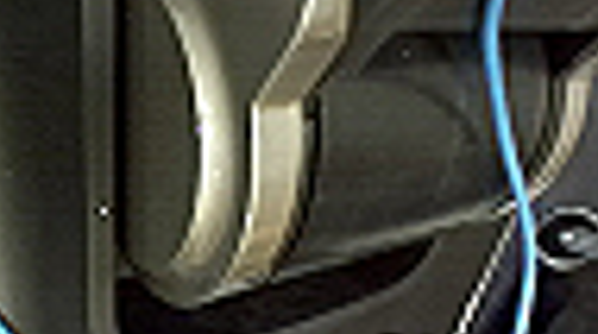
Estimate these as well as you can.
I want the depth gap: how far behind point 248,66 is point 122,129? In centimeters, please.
Just about 3.9 cm.
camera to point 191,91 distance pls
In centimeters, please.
Its depth is about 15.4 cm.
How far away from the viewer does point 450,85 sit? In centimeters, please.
The camera is 19.6 cm from point 450,85.
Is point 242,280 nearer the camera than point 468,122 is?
Yep
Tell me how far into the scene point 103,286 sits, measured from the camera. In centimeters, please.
Looks like 19.4 cm.
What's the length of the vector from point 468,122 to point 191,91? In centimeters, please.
Just about 10.0 cm.
